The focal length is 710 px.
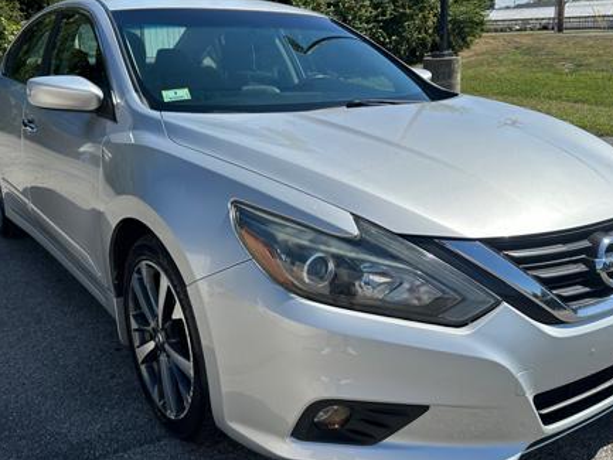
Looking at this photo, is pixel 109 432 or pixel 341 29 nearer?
pixel 109 432

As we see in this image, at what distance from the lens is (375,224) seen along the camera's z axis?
6.60ft

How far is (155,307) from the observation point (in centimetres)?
265

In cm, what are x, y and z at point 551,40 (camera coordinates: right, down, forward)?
(1189, -920, 3420)

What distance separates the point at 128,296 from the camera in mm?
2833

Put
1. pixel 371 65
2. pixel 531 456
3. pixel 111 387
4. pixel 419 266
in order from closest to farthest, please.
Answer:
pixel 419 266 < pixel 531 456 < pixel 111 387 < pixel 371 65

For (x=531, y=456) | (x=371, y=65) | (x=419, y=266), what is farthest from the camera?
(x=371, y=65)

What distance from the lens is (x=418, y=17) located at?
2355 cm

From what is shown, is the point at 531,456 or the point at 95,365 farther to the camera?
the point at 95,365

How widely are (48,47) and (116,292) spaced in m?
1.88

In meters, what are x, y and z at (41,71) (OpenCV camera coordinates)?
(-1.53, -0.92, 4.11)

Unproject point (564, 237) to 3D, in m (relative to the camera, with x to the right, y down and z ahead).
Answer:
(0.77, 0.02, 2.10)

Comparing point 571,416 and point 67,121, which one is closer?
point 571,416

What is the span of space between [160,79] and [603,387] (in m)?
2.08

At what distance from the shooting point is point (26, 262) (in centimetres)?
470

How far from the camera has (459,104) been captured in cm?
340

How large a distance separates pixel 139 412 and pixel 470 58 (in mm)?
26254

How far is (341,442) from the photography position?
2.02 m

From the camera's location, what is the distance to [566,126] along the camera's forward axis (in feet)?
10.5

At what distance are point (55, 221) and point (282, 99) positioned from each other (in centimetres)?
142

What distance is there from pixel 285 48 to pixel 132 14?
0.76 meters

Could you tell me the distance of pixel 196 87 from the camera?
3027 mm

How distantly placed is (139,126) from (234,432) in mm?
1249
